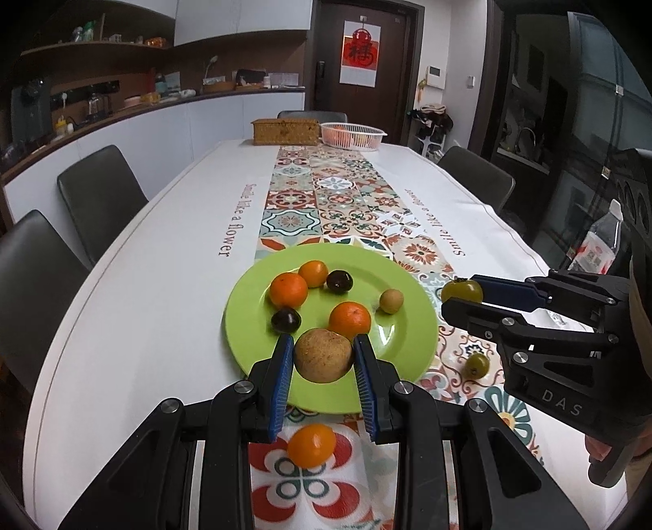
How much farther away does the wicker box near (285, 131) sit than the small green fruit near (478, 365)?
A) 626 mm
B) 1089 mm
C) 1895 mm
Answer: A
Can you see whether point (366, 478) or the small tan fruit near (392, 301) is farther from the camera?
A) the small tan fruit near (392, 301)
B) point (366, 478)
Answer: A
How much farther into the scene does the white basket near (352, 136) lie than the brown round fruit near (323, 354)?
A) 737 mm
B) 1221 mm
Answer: A
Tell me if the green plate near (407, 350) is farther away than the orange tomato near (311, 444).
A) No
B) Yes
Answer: B
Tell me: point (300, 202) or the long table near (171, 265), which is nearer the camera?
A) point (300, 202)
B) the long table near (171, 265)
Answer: B
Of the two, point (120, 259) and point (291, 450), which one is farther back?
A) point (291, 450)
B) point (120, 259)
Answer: B
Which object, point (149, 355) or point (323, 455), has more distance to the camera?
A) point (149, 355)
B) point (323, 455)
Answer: A
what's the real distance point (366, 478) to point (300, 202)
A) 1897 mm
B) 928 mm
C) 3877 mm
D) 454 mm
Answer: D
